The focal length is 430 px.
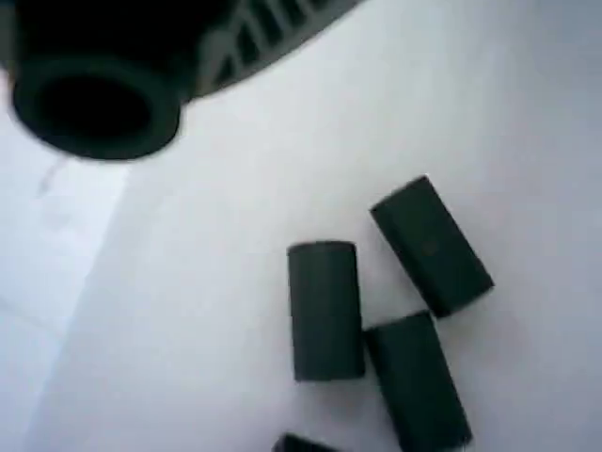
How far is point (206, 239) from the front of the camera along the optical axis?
0.866ft

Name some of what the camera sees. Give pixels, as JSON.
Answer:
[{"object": "black sleeve", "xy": [95, 104]}]

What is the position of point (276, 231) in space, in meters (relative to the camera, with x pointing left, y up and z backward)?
(0.012, -0.007, -0.265)

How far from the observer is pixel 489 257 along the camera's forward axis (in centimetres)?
27.6

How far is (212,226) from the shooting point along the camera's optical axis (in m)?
0.263

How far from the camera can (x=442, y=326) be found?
0.920 ft

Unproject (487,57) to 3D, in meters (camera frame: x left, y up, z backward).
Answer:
(-0.117, 0.098, -0.261)

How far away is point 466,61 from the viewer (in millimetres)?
260

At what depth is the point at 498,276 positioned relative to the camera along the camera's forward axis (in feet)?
0.912

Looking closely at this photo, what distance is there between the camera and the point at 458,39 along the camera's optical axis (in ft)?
0.848

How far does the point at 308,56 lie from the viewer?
0.834 feet

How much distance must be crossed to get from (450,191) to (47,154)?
245 mm

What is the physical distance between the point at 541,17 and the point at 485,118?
0.069m
